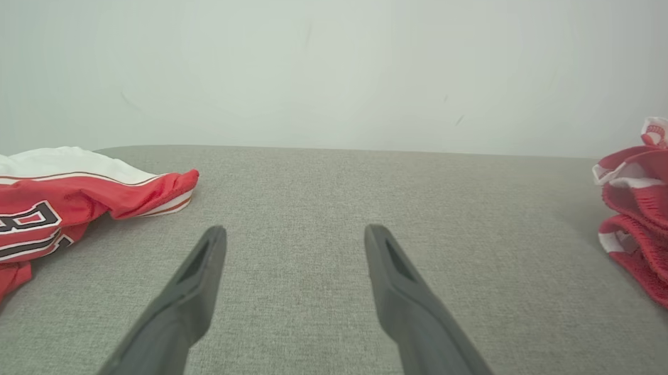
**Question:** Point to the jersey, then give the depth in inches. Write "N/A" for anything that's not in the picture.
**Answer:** x=0, y=233, 7.9 in

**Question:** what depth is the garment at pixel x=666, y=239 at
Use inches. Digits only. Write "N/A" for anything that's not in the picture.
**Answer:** 9.3

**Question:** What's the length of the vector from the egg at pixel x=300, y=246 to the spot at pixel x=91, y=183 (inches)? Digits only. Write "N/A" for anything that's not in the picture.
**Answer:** N/A

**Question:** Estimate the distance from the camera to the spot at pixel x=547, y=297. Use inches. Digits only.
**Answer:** 9.6

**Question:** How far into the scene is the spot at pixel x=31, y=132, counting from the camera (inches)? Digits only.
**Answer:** 22.4

